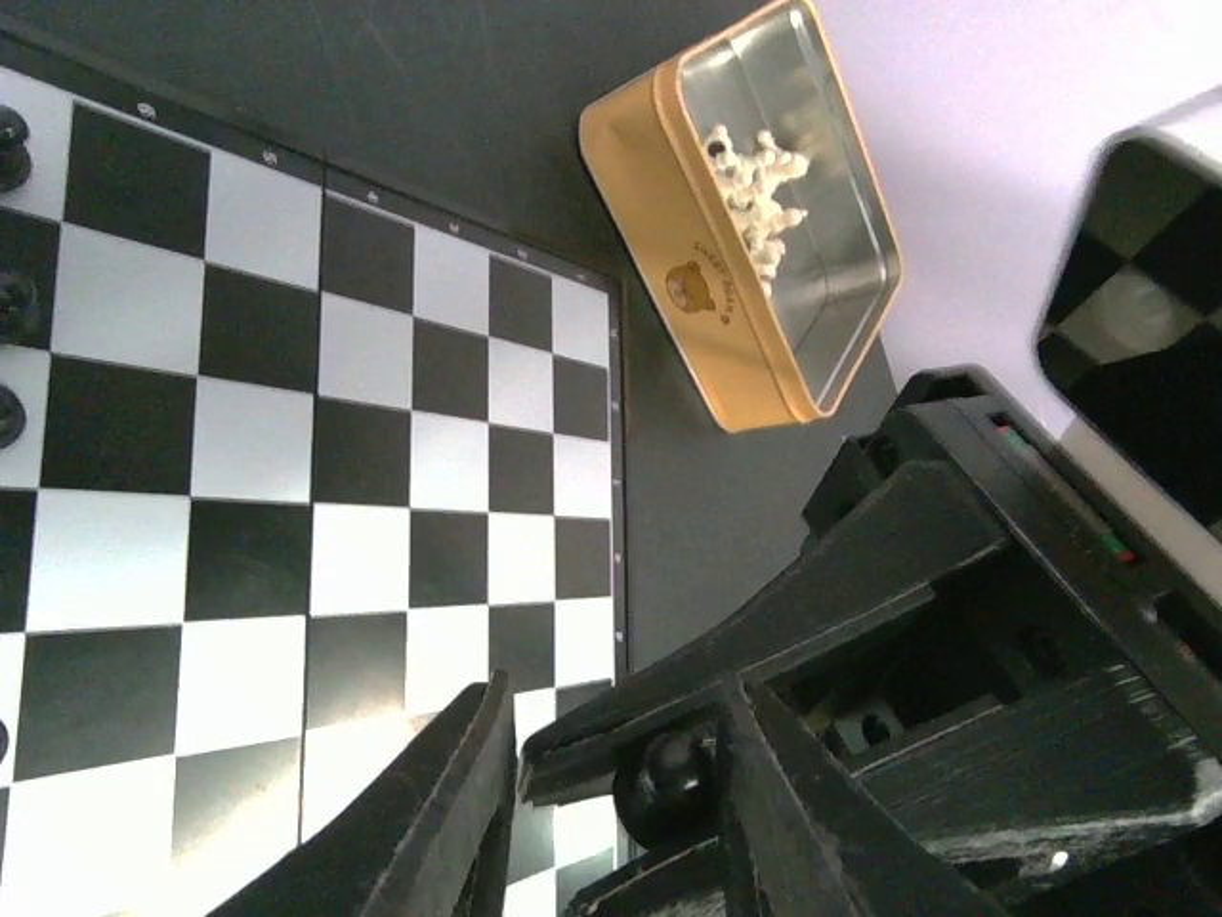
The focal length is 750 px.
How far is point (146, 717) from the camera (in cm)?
17.6
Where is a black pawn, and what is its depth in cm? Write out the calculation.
Location: (14, 132)
Edge pixels: (16, 111), (16, 188)
Apparent span = 188 - 111 = 77 px
True span ≈ 1.6 cm
Distance from the camera = focal length * true span / apparent span = 750 * 1.6 / 77 = 15.6 cm
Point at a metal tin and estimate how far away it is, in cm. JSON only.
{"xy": [774, 362], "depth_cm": 35.8}
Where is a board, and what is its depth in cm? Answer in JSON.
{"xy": [312, 478], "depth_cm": 21.3}
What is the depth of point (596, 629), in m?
0.293
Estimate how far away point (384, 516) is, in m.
0.229
